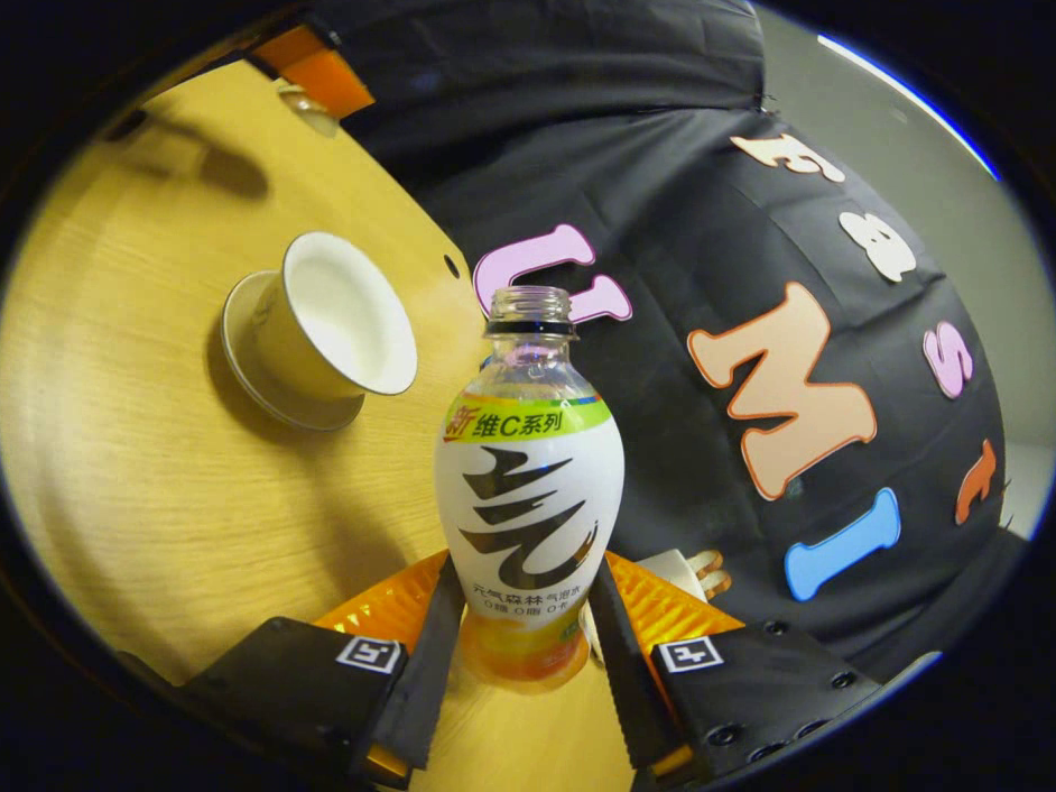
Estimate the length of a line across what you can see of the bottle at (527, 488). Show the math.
Real size ≈ 5.5 cm
Edge pixels: (435, 488), (621, 488)
Size in the image = 621 - 435 = 186 px
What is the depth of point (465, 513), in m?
0.095
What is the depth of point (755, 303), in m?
0.631
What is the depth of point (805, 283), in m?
0.600
